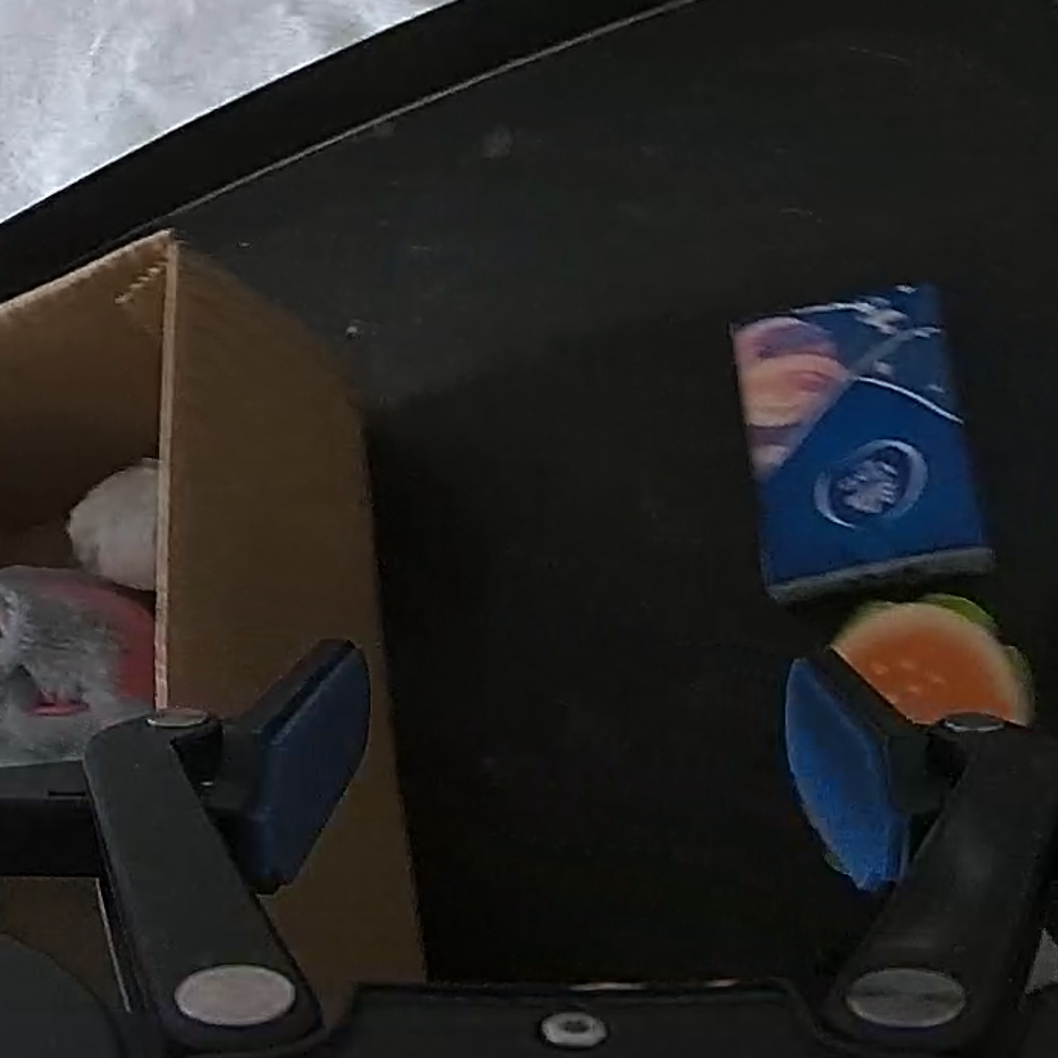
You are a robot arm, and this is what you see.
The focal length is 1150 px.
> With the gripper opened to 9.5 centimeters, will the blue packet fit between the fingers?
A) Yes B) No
A)
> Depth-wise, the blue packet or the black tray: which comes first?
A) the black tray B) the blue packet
B)
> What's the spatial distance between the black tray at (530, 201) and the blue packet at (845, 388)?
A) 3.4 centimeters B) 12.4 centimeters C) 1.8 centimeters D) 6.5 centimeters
B)
